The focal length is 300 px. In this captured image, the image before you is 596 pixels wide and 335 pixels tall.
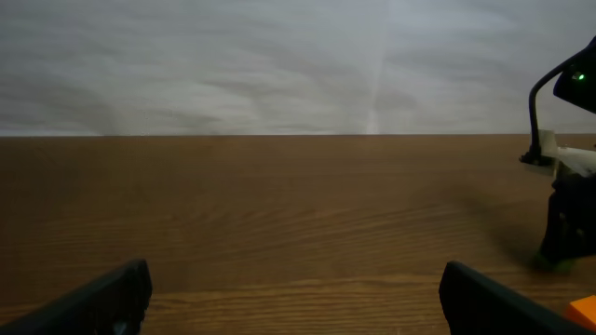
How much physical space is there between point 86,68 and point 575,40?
0.97 m

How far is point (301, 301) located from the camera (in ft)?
0.95

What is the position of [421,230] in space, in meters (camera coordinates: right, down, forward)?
(0.170, 0.081, 0.393)

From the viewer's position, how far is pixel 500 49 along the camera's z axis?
2.023 feet

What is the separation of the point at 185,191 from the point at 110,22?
1.074ft

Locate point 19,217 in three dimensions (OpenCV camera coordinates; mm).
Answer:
(-346, 62, 380)

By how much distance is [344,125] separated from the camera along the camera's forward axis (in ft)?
2.17

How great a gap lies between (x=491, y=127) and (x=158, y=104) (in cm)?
74.1

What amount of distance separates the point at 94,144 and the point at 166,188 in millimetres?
233

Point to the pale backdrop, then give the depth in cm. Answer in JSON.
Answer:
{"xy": [278, 64], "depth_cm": 58.3}

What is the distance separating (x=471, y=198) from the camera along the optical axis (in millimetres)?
464

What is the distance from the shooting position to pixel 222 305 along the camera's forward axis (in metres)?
0.28

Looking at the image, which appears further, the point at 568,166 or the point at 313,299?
the point at 568,166

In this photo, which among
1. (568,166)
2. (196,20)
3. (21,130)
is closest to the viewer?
(568,166)

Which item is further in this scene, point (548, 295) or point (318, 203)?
point (318, 203)

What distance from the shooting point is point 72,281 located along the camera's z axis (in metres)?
0.30

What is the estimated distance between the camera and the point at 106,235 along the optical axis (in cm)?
35.7

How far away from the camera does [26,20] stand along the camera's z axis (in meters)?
0.49
